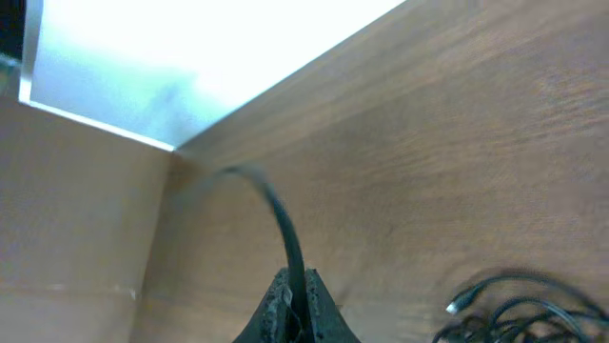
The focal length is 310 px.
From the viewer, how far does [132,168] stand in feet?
2.865

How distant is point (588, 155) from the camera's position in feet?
0.743

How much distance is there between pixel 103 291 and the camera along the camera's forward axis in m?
0.761

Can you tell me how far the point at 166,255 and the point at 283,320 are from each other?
2.598ft

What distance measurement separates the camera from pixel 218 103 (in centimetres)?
70.0

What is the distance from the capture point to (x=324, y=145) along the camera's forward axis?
44.8 centimetres

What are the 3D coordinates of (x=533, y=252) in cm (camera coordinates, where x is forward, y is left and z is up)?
(23.3, -17.6, -6.2)

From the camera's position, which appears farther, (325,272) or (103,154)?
(103,154)

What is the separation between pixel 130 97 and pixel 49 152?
0.869 feet

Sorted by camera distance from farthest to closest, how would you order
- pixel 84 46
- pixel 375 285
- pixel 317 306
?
1. pixel 84 46
2. pixel 375 285
3. pixel 317 306

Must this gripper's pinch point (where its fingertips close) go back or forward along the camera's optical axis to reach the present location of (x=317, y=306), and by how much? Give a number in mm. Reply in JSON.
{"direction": "back", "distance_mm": 27}

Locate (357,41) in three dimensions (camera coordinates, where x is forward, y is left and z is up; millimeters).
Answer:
(464, -83, 195)

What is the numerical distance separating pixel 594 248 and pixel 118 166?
3.139 feet

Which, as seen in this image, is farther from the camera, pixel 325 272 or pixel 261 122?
pixel 261 122

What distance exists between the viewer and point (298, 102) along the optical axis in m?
0.532

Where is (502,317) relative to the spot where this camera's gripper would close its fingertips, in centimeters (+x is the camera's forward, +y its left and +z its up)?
(14.0, -15.4, -7.8)

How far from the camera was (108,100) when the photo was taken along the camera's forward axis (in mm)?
724

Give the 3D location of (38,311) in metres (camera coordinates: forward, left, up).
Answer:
(0.676, 0.581, -0.309)

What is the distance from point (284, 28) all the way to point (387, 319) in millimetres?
427

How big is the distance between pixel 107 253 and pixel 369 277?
0.737 m

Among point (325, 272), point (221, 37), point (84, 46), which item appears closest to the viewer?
point (325, 272)

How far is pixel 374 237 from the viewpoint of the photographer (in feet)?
1.115

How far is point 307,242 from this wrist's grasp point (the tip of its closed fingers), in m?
0.324

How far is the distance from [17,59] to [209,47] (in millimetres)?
568

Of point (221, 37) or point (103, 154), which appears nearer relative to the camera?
point (221, 37)

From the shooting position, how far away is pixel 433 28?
36.7 centimetres

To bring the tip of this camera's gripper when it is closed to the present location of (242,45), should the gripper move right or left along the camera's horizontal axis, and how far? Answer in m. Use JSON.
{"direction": "left", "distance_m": 0.101}
